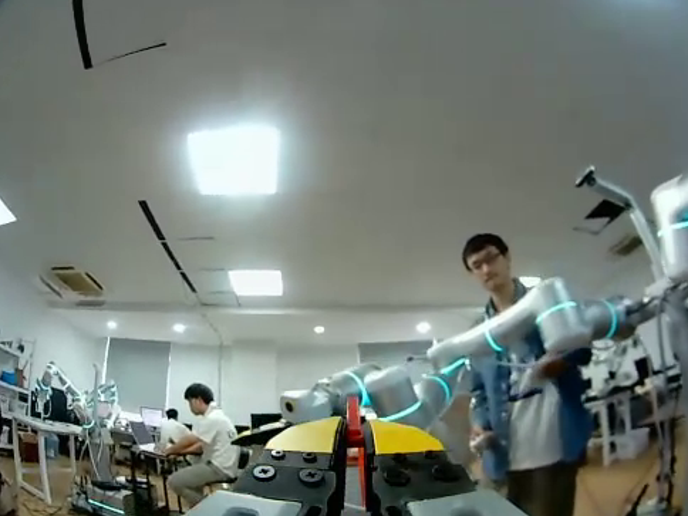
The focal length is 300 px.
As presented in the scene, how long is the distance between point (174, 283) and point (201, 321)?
3.636ft

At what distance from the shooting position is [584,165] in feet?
6.129

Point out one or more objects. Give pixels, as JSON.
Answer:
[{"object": "red tape", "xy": [357, 442]}]

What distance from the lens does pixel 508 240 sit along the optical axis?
295.7cm

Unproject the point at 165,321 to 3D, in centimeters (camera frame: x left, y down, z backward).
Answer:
(280.9, 92.3, -405.0)

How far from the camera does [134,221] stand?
2226 mm

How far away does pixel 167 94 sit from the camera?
4.450 feet

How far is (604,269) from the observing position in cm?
376.6

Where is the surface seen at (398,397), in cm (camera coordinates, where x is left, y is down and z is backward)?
(-11.0, 28.2, -55.9)

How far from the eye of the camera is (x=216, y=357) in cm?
486.9

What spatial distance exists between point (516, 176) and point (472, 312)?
305.6 cm

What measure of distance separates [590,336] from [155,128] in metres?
2.329

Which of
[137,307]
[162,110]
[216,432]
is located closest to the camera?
[162,110]

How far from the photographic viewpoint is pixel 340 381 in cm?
61.6

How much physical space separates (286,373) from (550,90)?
5140 millimetres

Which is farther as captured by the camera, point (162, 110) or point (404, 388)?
point (162, 110)

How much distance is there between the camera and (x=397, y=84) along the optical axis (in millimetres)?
1498

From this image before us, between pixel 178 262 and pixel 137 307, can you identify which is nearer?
pixel 178 262
